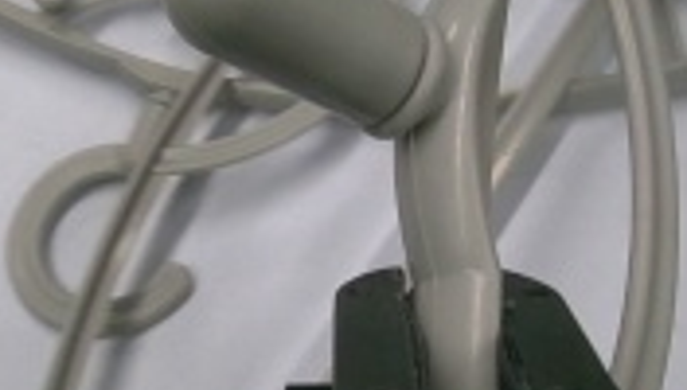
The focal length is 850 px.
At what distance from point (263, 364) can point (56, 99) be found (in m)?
0.12

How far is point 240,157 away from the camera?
259 millimetres

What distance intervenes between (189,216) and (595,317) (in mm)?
128

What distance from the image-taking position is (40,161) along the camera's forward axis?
0.28 m

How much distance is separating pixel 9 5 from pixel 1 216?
8.1 cm

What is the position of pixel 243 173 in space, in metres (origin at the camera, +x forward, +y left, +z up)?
(0.276, 0.032, 0.006)

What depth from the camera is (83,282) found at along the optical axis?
0.25 metres

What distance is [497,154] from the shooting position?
26.9cm

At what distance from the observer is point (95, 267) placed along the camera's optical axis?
25.2 centimetres

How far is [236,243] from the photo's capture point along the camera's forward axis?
264mm

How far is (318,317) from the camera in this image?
0.820 ft

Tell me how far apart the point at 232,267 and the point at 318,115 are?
2.13 inches

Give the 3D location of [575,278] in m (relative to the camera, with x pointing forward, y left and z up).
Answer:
(0.249, -0.069, -0.025)

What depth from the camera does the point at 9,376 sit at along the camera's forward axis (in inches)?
9.80

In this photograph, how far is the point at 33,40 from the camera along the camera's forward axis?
309mm

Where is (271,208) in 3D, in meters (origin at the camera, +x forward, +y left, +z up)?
(0.269, 0.023, -0.005)
